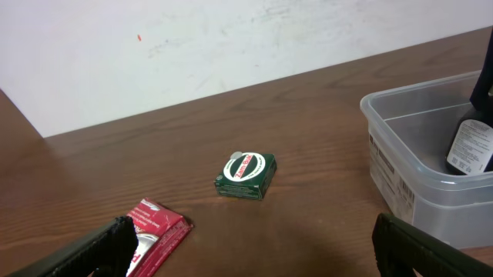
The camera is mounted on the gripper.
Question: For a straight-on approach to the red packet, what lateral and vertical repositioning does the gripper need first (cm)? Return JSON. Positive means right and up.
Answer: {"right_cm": -9.1, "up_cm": -13.2}

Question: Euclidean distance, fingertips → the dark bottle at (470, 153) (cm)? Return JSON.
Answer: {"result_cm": 24.3}

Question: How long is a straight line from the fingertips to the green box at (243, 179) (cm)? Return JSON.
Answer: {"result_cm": 21.6}

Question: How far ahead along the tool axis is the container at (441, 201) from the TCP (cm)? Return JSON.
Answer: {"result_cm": 6.6}

